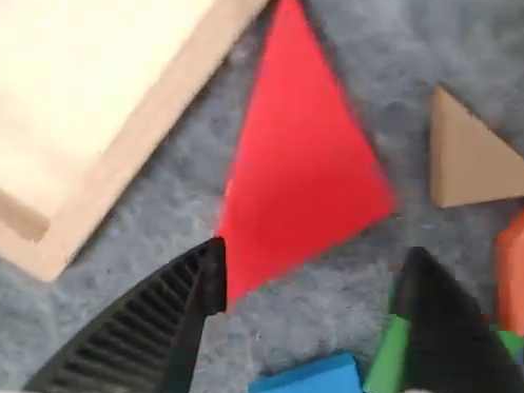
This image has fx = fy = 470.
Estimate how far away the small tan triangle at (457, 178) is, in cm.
12.6
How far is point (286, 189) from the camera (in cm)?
13.6
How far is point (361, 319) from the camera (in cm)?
15.2
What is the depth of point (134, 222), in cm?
14.4
